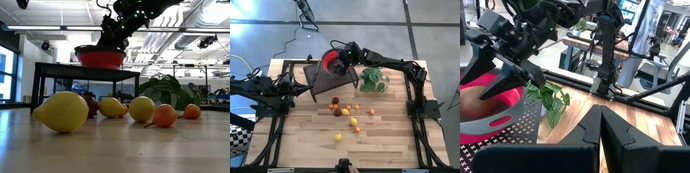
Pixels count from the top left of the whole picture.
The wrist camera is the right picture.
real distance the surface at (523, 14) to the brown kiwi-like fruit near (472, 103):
21 centimetres
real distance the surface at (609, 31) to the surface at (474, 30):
43 centimetres
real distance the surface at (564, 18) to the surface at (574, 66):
197 centimetres
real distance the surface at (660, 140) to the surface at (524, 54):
58 centimetres
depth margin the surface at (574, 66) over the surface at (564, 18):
196 centimetres
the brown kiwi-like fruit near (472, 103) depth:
33 centimetres
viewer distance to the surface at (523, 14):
30 centimetres
